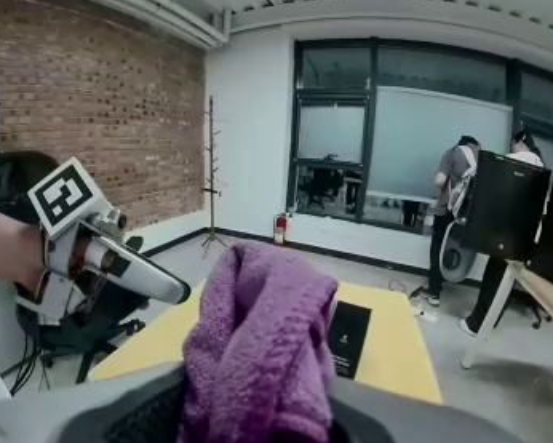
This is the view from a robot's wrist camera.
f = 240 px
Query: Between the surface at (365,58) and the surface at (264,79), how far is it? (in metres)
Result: 1.150
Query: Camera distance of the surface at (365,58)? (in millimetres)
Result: 2503
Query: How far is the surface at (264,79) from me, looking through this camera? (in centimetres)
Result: 259.7
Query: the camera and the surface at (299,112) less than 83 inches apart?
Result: No
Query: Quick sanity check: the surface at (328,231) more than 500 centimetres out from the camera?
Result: No
